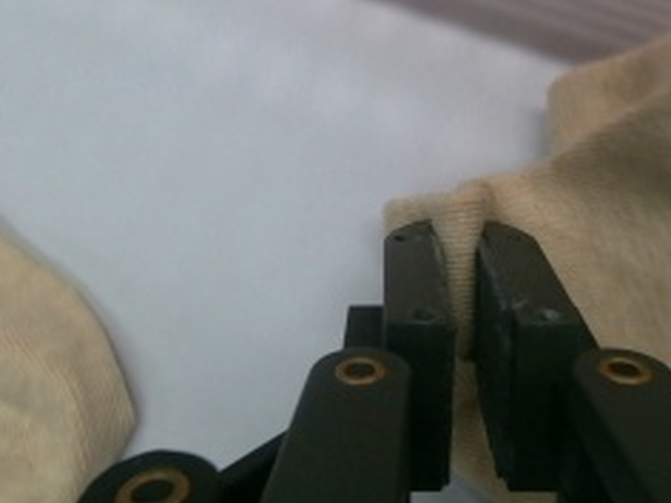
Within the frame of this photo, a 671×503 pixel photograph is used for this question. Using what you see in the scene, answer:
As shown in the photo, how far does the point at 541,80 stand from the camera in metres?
0.130

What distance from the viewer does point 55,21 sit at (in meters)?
0.162

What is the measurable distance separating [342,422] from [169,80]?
4.40 inches

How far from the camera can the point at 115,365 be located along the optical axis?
131 millimetres

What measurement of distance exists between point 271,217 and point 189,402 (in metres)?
0.041

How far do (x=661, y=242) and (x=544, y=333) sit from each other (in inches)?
1.50

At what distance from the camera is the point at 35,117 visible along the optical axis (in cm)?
15.5

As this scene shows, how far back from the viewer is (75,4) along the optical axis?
6.40 inches

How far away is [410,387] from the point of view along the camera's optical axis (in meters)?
0.070

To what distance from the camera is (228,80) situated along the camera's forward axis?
0.147m

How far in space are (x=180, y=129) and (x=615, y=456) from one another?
0.119m

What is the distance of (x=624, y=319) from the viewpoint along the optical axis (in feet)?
0.314

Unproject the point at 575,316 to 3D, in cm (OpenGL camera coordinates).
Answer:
(2.9, -0.8, -7.3)

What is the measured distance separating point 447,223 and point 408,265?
0.056 feet

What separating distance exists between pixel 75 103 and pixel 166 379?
71 mm

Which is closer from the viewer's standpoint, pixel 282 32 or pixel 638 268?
pixel 638 268

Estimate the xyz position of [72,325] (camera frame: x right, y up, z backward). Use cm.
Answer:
(-5.3, -1.5, -13.3)

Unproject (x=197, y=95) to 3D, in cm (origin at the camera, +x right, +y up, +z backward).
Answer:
(-3.2, 3.6, -14.7)

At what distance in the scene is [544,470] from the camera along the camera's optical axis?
0.247 ft

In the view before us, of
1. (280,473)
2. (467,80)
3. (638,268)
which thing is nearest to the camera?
(280,473)

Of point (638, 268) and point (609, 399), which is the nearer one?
point (609, 399)

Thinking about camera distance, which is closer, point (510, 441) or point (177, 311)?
point (510, 441)

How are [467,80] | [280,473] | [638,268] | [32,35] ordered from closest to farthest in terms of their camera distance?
[280,473]
[638,268]
[467,80]
[32,35]
